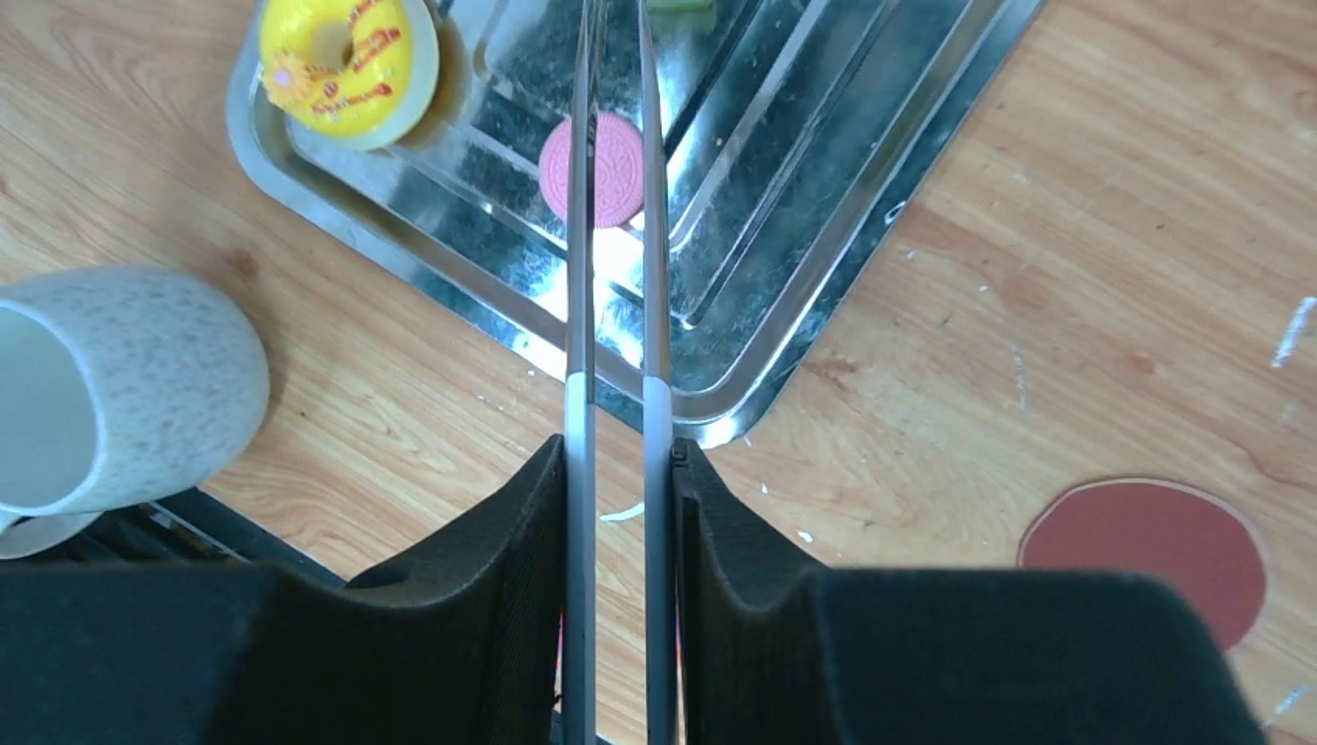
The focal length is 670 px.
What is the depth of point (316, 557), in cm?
32.2
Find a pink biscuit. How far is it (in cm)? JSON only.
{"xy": [618, 146], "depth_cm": 25.4}
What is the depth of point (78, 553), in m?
0.334
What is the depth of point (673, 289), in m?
0.268
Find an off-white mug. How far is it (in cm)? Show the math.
Pixel: (134, 373)
Edges: (134, 267), (134, 503)
Span in the image = 503 - 267 = 236 px
True span ≈ 9.0 cm
Distance from the camera = focal length × true span / span in the image = 670 × 9.0 / 236 = 25.6 cm
